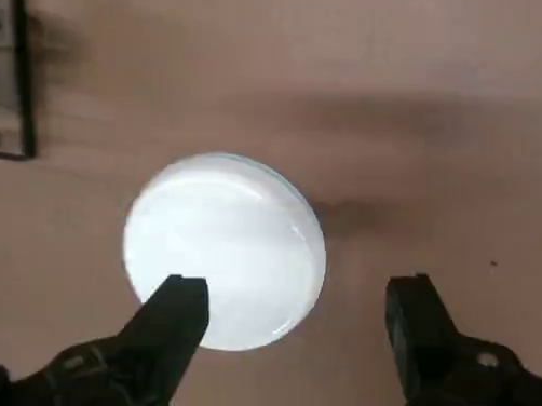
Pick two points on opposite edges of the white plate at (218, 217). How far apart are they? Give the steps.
Actual size ≈ 17.1 cm
Opposite edges: (145, 189), (308, 310)
Size in the image = √((308 - 145)² + (310 - 189)²) = 203 px
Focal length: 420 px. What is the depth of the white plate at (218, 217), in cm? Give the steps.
Depth = focal length × actual size / size in the image = 420 × 17.1 / 203 = 35.4 cm
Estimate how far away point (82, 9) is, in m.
0.349
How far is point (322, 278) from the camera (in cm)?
36.1
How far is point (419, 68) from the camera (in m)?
0.319
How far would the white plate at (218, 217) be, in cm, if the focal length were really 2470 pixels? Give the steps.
Depth = focal length × actual size / size in the image = 2470 × 17.1 / 203 = 208.1 cm
